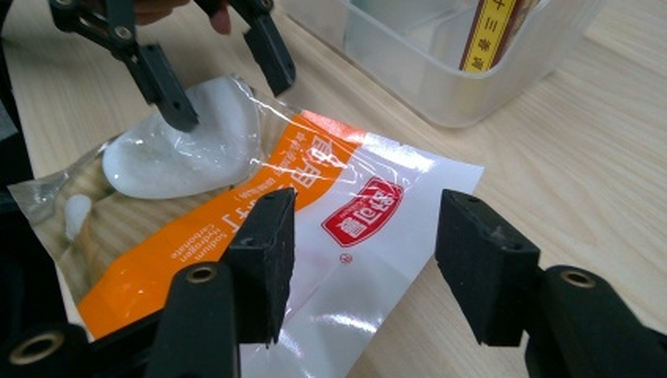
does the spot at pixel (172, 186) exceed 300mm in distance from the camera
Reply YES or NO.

NO.

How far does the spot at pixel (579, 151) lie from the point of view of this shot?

215mm.

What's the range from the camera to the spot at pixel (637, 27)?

293mm.

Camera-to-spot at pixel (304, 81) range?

258mm.

